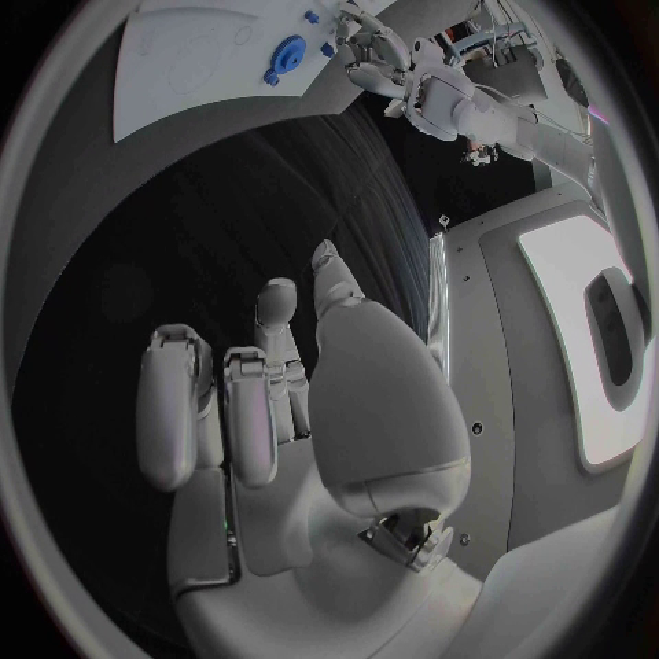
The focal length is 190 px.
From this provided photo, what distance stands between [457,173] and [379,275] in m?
2.26

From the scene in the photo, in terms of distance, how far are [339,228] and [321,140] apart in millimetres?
512

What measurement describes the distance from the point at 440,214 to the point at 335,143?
228.2cm

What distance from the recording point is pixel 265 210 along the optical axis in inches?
22.56

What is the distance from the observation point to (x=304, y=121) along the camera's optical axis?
31.65 inches

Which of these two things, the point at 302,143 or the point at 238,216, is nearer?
the point at 238,216

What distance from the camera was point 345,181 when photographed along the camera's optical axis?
38.73 inches

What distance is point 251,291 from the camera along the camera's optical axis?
507 mm

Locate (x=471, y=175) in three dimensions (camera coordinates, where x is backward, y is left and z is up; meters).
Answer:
(-1.746, -2.048, 1.706)

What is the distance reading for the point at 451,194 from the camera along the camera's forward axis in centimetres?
208.8

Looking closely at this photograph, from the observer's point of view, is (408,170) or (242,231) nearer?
(242,231)

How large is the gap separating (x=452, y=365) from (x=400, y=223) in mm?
1149

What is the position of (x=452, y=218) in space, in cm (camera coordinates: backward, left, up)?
(-233.3, -203.5, 139.1)

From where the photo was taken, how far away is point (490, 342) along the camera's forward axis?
45.97 inches

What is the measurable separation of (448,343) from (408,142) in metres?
2.15

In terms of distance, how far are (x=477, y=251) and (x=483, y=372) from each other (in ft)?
4.67

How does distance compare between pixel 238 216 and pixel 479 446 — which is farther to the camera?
pixel 479 446

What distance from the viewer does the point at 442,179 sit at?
2.00 metres

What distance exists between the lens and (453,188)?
6.610 feet

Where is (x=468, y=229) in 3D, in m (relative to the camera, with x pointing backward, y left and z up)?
(-2.096, -2.135, 1.164)

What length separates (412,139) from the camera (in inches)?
71.34

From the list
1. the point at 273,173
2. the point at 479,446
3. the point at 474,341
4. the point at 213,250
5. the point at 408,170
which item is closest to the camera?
the point at 213,250

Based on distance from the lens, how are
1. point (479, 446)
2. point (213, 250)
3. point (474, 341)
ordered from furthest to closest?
point (474, 341)
point (479, 446)
point (213, 250)
